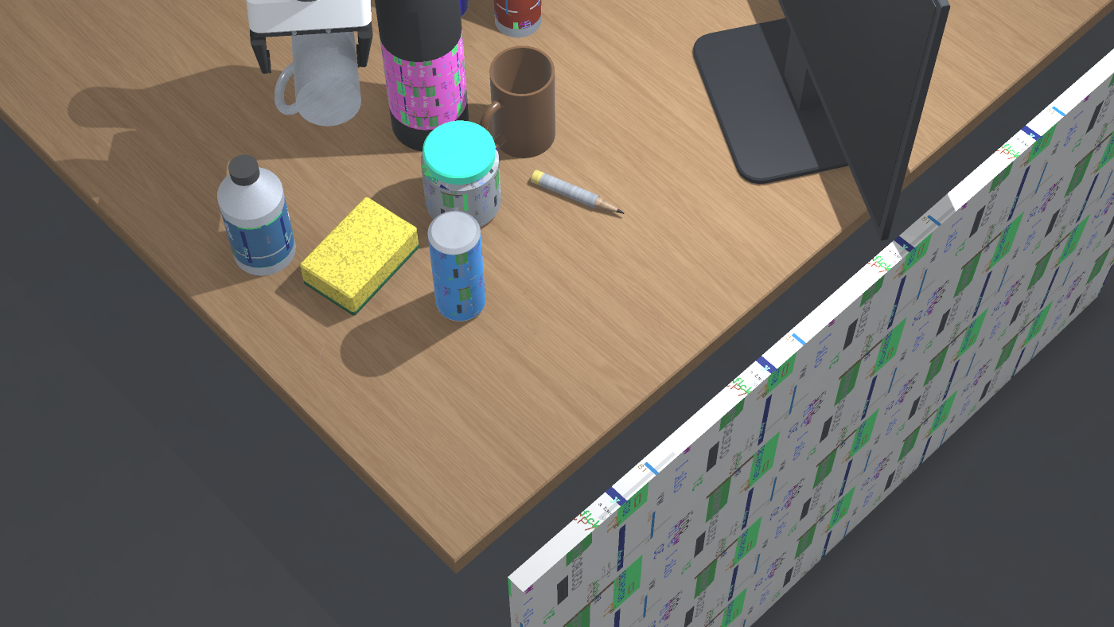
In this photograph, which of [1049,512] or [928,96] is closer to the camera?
[928,96]

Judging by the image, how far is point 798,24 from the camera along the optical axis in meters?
1.909

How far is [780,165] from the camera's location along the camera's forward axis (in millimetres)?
1972

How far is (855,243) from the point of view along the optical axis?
265.5 centimetres

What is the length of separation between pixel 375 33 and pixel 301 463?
670 millimetres

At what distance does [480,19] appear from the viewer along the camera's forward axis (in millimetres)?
2101

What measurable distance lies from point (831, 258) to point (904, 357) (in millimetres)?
641

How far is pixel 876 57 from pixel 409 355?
22.28 inches

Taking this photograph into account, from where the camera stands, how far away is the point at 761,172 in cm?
196.7

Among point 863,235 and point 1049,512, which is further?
point 863,235

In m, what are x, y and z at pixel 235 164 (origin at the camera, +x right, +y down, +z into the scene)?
(-0.327, -0.151, 1.802)

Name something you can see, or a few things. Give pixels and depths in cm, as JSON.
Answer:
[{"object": "sponge", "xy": [360, 255], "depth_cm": 187.8}, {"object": "bottle", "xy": [256, 217], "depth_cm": 182.2}]

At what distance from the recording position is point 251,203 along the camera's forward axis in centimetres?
181.5

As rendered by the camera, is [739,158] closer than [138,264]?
Yes

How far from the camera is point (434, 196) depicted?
189.6 cm

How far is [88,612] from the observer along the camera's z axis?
234.8 cm

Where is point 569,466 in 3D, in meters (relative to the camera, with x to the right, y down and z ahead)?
(0.012, 0.155, 1.791)

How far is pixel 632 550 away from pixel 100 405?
107.2cm
